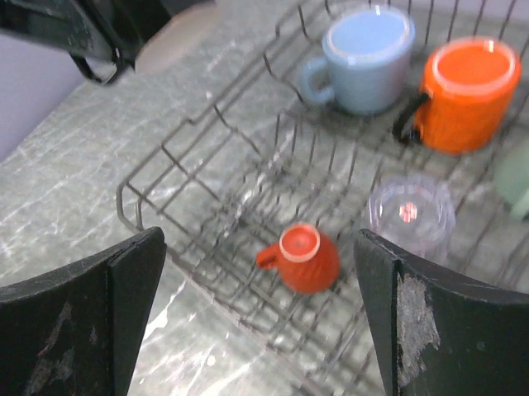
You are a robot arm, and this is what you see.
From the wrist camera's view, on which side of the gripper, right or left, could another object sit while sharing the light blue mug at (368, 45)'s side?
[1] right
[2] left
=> 1
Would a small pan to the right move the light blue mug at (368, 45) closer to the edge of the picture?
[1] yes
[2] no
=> 2
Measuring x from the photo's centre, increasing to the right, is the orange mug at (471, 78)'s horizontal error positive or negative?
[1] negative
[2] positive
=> 2
